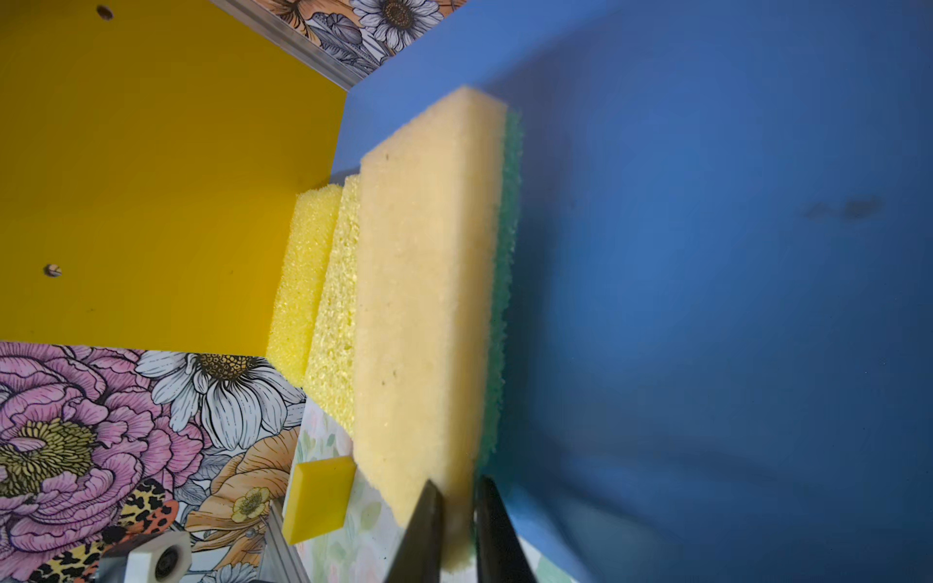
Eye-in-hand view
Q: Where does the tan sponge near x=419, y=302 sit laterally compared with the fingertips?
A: 1.0 centimetres to the left
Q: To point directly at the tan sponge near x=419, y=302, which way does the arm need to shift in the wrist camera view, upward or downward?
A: up
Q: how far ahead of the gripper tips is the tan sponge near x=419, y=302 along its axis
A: 2.8 centimetres
